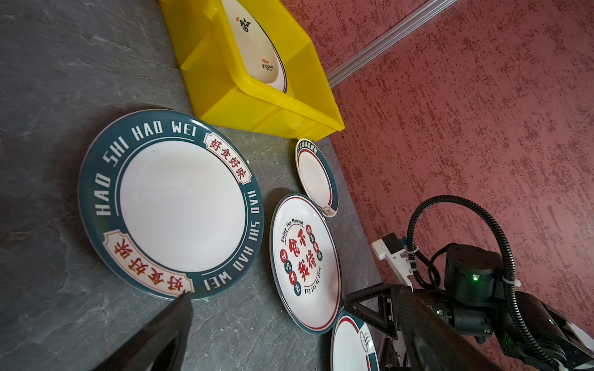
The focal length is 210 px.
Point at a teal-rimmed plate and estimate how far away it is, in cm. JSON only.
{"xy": [316, 176], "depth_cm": 50.9}
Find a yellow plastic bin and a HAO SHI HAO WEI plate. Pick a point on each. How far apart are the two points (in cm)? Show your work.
Yellow plastic bin: at (232, 101), depth ≈ 24.8 cm
HAO SHI HAO WEI plate: at (172, 211), depth ≈ 20.1 cm
Difference across the image ≈ 12.5 cm
Depth difference = 24.8 - 20.1 = 4.7 cm
Total distance = √(difference across the image² + depth difference²) = √(12.5² + 4.7²) = 13.4 cm
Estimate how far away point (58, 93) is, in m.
0.167
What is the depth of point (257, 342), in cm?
23.4
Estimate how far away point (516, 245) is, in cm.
56.4
